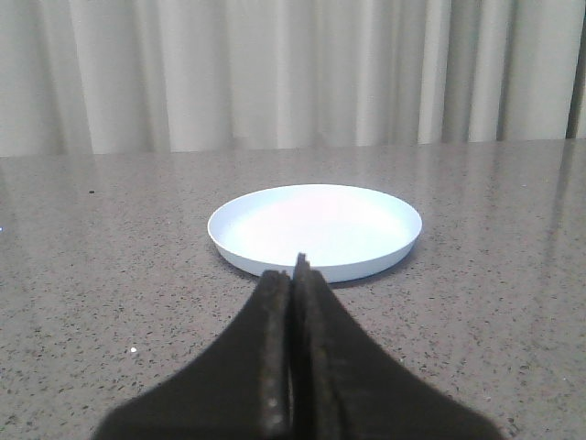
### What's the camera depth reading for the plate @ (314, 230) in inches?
about 16.5 in

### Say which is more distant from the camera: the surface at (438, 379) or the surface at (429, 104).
the surface at (429, 104)

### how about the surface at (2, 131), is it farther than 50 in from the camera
no

